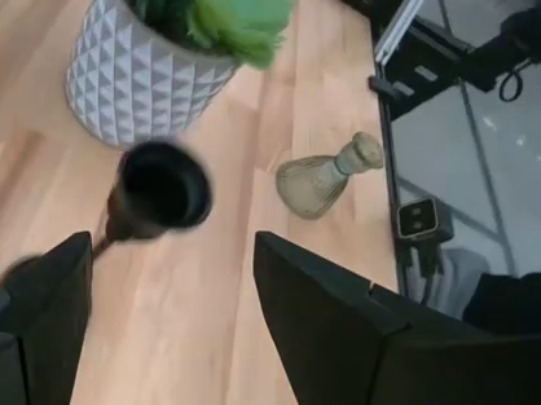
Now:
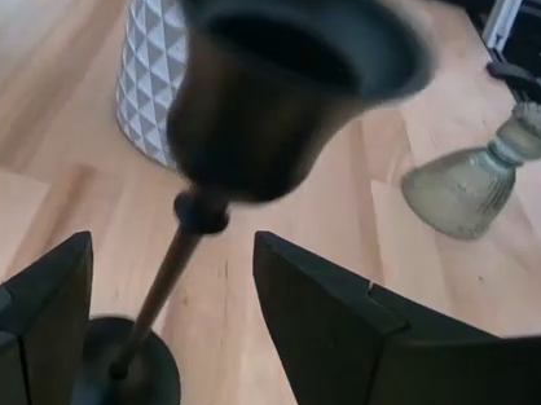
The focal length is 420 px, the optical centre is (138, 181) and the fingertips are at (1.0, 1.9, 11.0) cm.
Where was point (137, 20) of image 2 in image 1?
[94, 25]
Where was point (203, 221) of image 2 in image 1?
[120, 234]
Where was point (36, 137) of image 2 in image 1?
out of view
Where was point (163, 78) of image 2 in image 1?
[109, 78]
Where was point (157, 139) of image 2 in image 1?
[97, 119]
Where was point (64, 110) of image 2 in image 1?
[20, 76]
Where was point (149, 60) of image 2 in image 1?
[99, 60]
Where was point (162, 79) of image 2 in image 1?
[107, 78]
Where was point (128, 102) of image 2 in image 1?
[77, 85]
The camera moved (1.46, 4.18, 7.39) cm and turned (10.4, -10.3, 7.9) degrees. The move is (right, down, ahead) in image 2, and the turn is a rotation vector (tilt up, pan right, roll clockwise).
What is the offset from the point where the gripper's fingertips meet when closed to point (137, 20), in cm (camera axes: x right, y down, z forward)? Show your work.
Match in image 1: (94, 25)
Lens distortion: small
Without the rotation = (94, 25) rotated by (-10.4, 10.3, -7.9) degrees = (155, 110)
Parallax in y = 110 - 20 = 90 px
Pixels from centre = 110 - 181 = -71 px
Depth = (focal length * move down - pixels from centre * move ahead) / parallax = (420 * 4.18 - (-71) * 7.39) / 90 = (1755.6 - (-524.69)) / 90 = 2280.29 / 90 = 25.3 cm
Right of the camera = (x - centre x) * depth / focal length = (137 - 138) * 25.3 / 420 = -0.1 cm
Down from the camera = (y - centre y) * depth / focal length = (20 - 181) * 25.3 / 420 = -9.7 cm
From the fingertips = (right, down, depth) - fingertips = (-0.1, -9.7, 25.3) - (1.0, 1.9, 11.0) = (-1.1, -11.6, 14.3) cm
Is that point where the fingertips would close? no
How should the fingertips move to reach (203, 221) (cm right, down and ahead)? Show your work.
Match in image 1: (120, 234)
Lens distortion: small
Without the rotation = (120, 234) rotated by (-10.4, 10.3, -7.9) degrees = (210, 312)
Parallax in y = 312 - 221 = 91 px
Pixels from centre = 312 - 181 = 131 px
Depth = (focal length * move down - pixels from centre * move ahead) / parallax = (420 * 4.18 - 131 * 7.39) / 91 = (1755.6 - 968.09) / 91 = 787.51 / 91 = 8.7 cm
Right of the camera = (x - centre x) * depth / focal length = (203 - 138) * 8.7 / 420 = 1.3 cm
Down from the camera = (y - centre y) * depth / focal length = (221 - 181) * 8.7 / 420 = 0.8 cm
From the fingertips = (right, down, depth) - fingertips = (1.3, 0.8, 8.7) - (1.0, 1.9, 11.0) = (0.3, -1.1, -2.3) cm
Is that point where the fingertips would close? maybe
